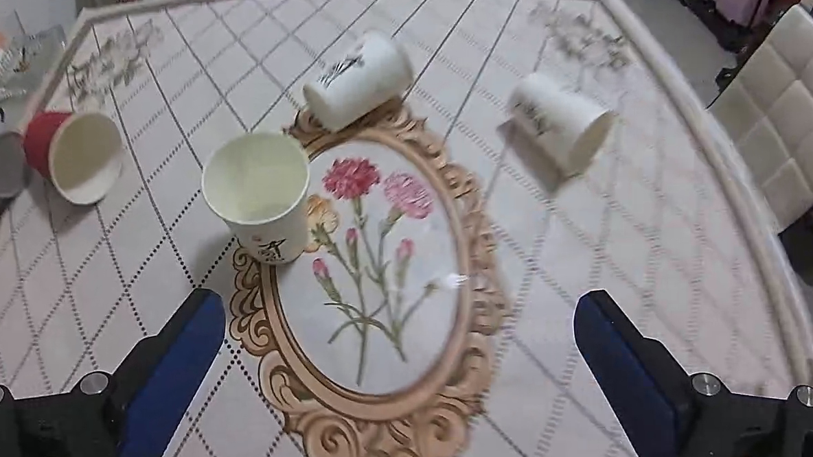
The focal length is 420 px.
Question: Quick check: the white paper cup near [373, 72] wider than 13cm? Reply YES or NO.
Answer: NO

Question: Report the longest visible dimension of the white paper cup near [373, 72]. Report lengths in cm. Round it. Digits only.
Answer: 10

